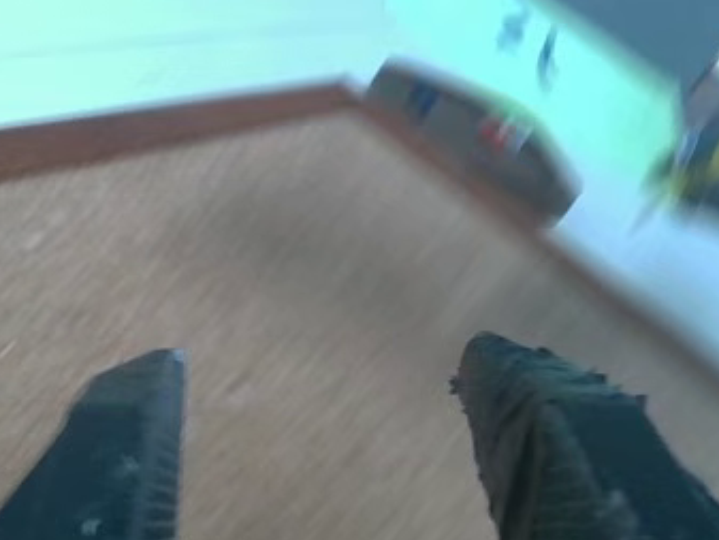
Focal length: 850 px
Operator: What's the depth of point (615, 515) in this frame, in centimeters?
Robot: 6.8 centimeters
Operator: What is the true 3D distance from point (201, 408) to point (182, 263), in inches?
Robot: 2.0 inches
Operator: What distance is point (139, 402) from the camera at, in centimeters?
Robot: 7.9 centimeters
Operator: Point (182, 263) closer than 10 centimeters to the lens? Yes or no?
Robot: no
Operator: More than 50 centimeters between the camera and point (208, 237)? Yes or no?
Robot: no
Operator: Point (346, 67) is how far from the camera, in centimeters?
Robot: 45.3 centimeters
